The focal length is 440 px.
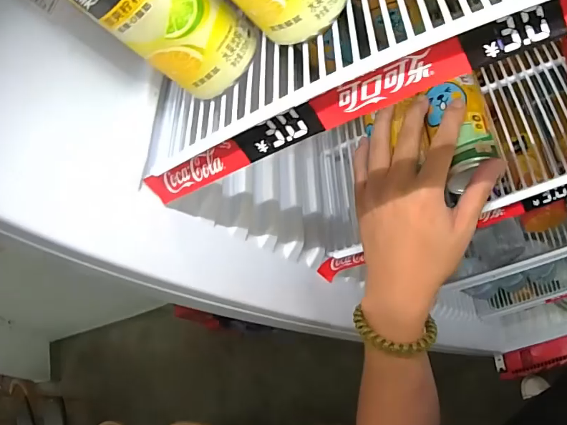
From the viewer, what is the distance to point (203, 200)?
31.6 centimetres

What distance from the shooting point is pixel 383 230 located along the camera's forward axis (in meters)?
0.33

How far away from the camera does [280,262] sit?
376mm

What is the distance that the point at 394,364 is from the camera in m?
0.35

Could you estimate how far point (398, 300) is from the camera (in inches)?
12.66

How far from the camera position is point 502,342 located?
41.85 inches

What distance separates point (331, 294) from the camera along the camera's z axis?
436mm

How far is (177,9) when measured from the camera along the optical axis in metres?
0.21

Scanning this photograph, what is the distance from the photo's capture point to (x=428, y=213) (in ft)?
1.01

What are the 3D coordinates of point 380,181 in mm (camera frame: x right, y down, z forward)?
(75, -24, 333)

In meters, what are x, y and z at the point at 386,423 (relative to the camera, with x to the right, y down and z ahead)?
(0.087, 0.200, 0.372)
